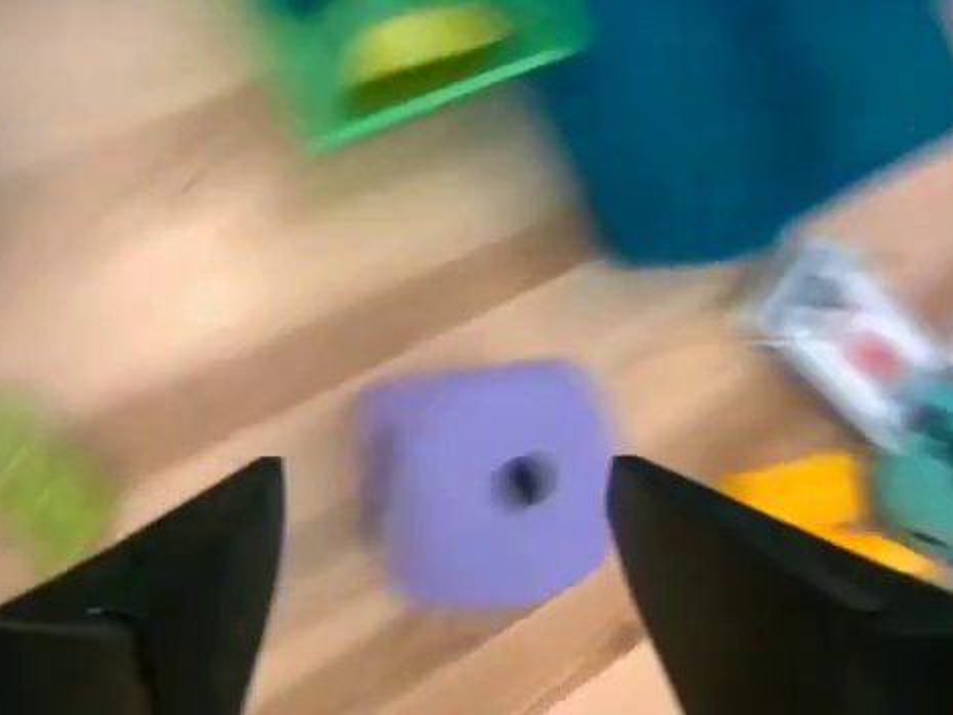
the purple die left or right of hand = Right.
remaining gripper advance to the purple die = 92 mm.
